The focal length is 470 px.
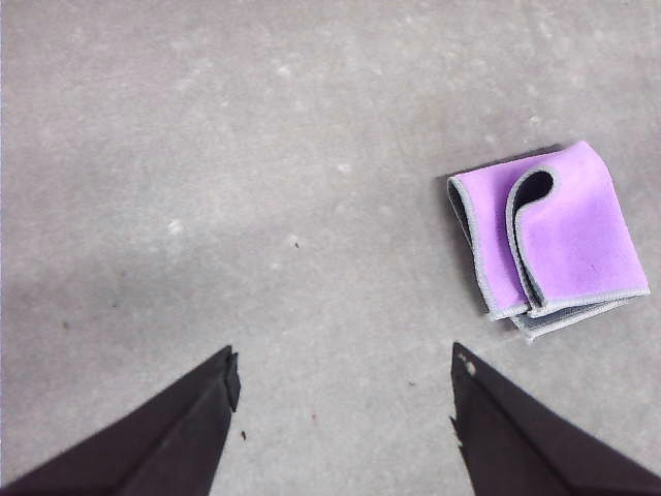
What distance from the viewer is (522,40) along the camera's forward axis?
1.393 ft

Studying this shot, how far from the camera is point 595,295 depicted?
35.7 centimetres

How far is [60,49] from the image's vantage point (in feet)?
1.077

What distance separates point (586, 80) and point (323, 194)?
274 millimetres

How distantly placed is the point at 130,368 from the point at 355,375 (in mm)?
140

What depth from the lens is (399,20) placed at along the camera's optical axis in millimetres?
400

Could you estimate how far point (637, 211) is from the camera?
0.400 metres

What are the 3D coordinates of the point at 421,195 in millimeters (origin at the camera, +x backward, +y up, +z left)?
(-361, 40, -60)

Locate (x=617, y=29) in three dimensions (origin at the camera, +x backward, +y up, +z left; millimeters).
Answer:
(-456, 211, -265)

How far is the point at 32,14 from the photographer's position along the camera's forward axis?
0.330 meters

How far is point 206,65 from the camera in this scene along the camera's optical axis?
34.9 cm

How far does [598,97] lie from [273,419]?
0.389 meters

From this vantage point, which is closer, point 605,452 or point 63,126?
point 605,452

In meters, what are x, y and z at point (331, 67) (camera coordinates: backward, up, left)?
(-0.373, 0.142, 0.010)

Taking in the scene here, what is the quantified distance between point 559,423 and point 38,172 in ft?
1.083

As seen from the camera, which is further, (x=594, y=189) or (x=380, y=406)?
(x=594, y=189)

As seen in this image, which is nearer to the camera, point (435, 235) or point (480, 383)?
point (480, 383)

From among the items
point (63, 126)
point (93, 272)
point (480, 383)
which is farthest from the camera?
point (63, 126)

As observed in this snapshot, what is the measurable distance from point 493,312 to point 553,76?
23.1cm

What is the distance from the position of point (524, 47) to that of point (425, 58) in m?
0.100

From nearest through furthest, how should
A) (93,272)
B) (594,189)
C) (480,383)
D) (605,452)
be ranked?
(605,452) < (480,383) < (93,272) < (594,189)

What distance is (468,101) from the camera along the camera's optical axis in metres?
0.394

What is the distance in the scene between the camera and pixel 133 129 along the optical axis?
0.325 m
